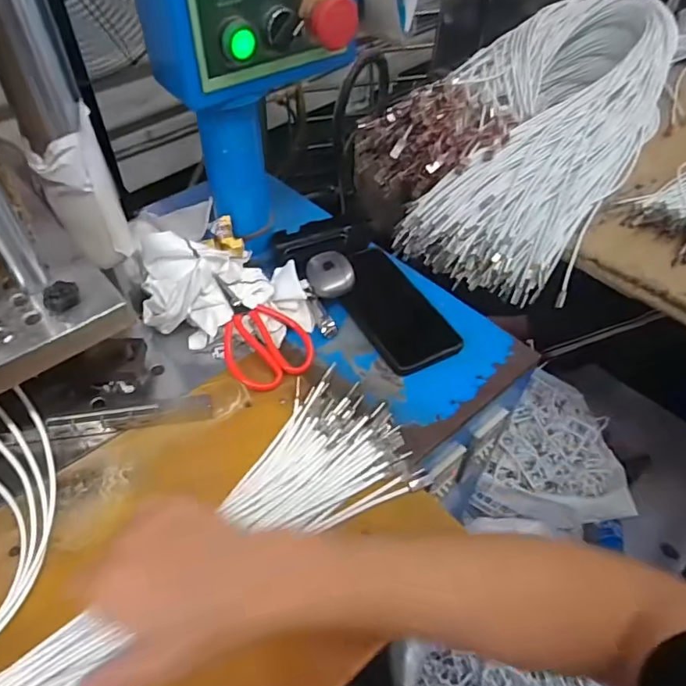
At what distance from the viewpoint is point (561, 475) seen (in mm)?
812

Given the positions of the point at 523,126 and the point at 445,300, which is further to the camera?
the point at 523,126

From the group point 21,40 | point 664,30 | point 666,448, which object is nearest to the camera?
point 21,40

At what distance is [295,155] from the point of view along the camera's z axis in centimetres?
190.3

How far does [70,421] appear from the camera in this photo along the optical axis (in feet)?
1.36

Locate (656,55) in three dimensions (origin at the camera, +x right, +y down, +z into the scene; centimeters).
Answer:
(40.8, -37.7, 71.3)

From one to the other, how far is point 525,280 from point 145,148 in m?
1.26

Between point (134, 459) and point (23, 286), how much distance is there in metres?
0.16

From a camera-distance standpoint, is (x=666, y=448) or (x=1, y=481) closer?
(x=1, y=481)

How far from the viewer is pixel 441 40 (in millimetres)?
1571

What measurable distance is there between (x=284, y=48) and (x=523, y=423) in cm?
63.7

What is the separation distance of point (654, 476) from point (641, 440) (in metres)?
0.09

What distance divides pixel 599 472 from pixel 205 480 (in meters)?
0.68

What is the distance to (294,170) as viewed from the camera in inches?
76.07

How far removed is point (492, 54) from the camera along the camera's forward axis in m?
0.77

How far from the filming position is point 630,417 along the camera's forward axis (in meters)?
1.23

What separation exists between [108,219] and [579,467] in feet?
2.47

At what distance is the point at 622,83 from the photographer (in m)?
0.69

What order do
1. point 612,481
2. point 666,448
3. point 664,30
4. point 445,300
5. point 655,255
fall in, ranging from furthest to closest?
point 666,448 > point 612,481 > point 664,30 > point 655,255 > point 445,300

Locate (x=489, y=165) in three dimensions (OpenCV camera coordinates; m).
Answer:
(0.180, -0.220, 0.656)

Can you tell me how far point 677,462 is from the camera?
118.1 cm

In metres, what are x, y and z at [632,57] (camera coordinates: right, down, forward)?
(0.377, -0.374, 0.711)

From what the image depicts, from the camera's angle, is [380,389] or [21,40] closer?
[21,40]
